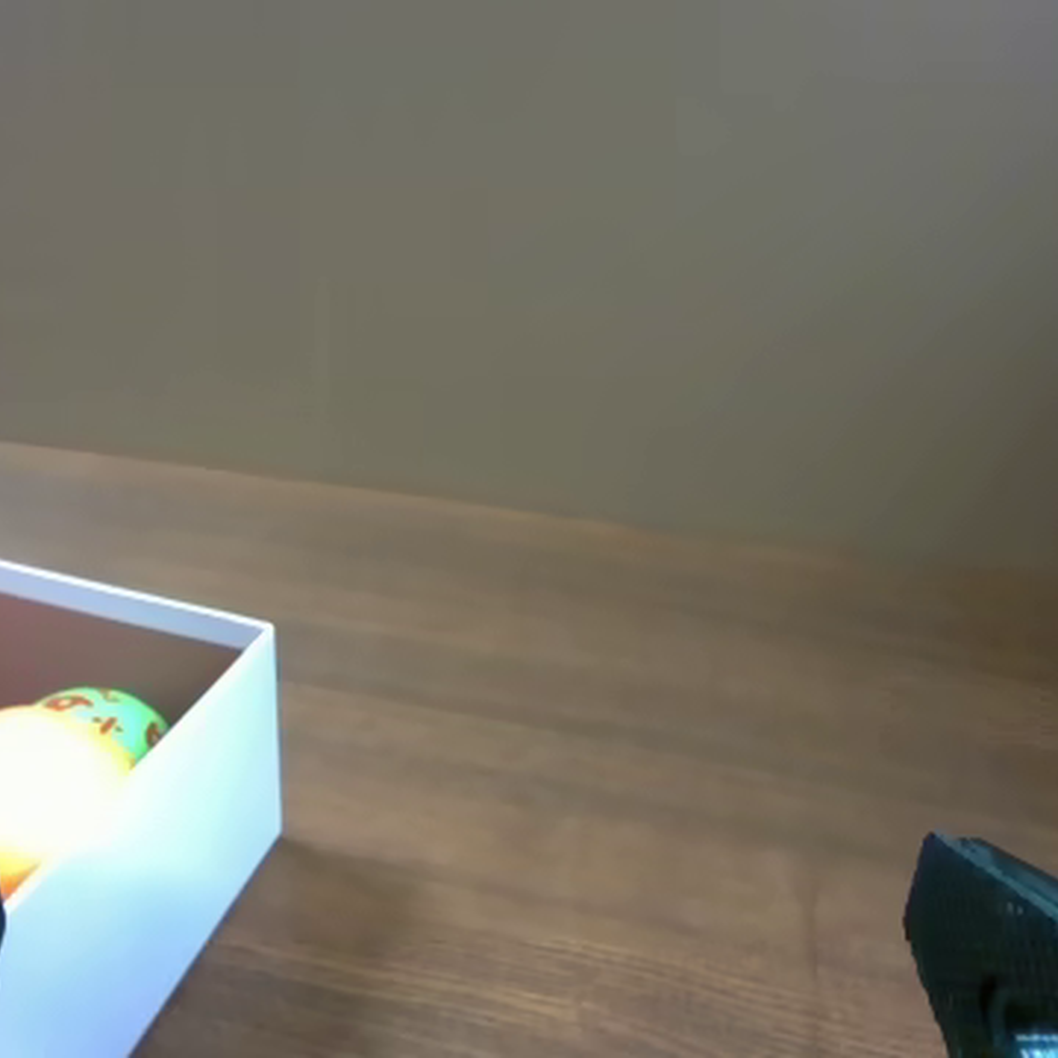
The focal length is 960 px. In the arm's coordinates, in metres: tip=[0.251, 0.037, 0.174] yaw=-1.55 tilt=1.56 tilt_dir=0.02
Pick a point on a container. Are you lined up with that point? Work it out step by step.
Container: at (183, 824)
Going straight down, the gripper lands: below the image
Error right in the image ≈ -0.078 m
Error up in the image ≈ 0.142 m
Image right, in the arm's axes = (cos(yaw), sin(yaw)) = (cos(-1.55), sin(-1.55)) = (0.021, -1.000)
Image up, in the arm's axes = (-sin(yaw), cos(yaw)) = (1.000, 0.021)
Move = error right × image right + error up × image up = -0.078 × (0.021, -1.000) + 0.142 × (1.000, 0.021) = (0.140, 0.081) m
New position = tip + move = (0.251, 0.037) + (0.140, 0.081) = (0.391, 0.118) m
Length of the move = √(0.140² + 0.081²) = 0.162 m
Lined up (within 0.02 m)? 0.162 ≥ 0.02, so no
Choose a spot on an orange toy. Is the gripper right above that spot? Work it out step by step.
Orange toy: at (19, 771)
Going straight down, the gripper lands: below the image
Error right in the image ≈ -0.132 m
Error up in the image ≈ 0.156 m
Image right, in the arm's axes = (cos(yaw), sin(yaw)) = (cos(-1.55), sin(-1.55)) = (0.021, -1.000)
Image up, in the arm's axes = (-sin(yaw), cos(yaw)) = (1.000, 0.021)
Move = error right × image right + error up × image up = -0.132 × (0.021, -1.000) + 0.156 × (1.000, 0.021) = (0.153, 0.135) m
New position = tip + move = (0.251, 0.037) + (0.153, 0.135) = (0.404, 0.172) m
Length of the move = √(0.153² + 0.135²) = 0.204 m
Lined up (within 0.02 m)? 0.204 ≥ 0.02, so no
